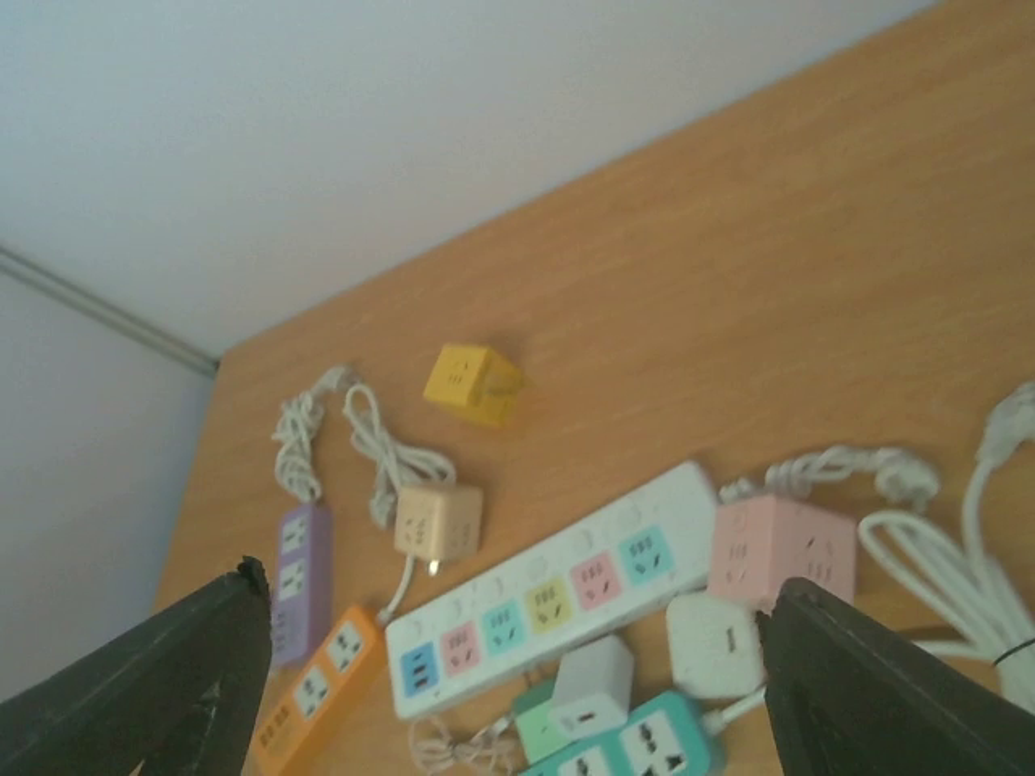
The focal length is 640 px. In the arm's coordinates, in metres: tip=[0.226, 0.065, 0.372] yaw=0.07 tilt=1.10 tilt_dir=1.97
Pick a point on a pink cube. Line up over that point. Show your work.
Pink cube: at (770, 540)
Going straight down, the gripper lands at: (871, 728)
Gap right in the image: about -0.018 m
Gap up in the image: about 0.090 m
Image right, in the arm's axes = (cos(yaw), sin(yaw)) = (cos(0.07), sin(0.07)) = (0.998, 0.070)
Image up, in the arm's axes = (-sin(yaw), cos(yaw)) = (-0.070, 0.998)
Move = gap right * image right + gap up * image up = -0.018 * (0.998, 0.070) + 0.090 * (-0.070, 0.998) = (-0.024, 0.089) m
New position = tip + move = (0.226, 0.065) + (-0.024, 0.089) = (0.202, 0.154) m
Distance to move = sqrt((-0.024)^2 + 0.089^2) = 0.092 m
Already lined up (within 0.02 m)? 0.092 >= 0.02, so no
